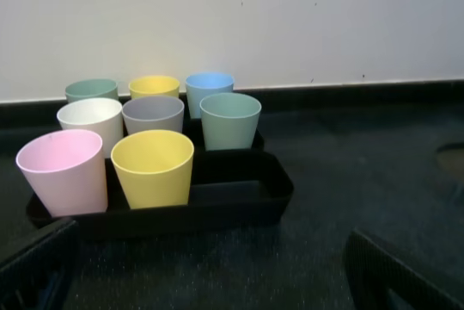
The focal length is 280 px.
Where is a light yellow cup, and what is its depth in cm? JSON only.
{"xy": [150, 155], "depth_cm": 30.0}
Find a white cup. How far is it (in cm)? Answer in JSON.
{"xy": [92, 114], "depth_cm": 35.7}
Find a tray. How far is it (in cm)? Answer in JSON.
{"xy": [241, 184], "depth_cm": 34.6}
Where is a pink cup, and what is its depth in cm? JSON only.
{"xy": [59, 159], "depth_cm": 28.8}
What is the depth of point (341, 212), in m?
0.307
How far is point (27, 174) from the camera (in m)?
0.235
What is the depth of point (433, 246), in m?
0.268
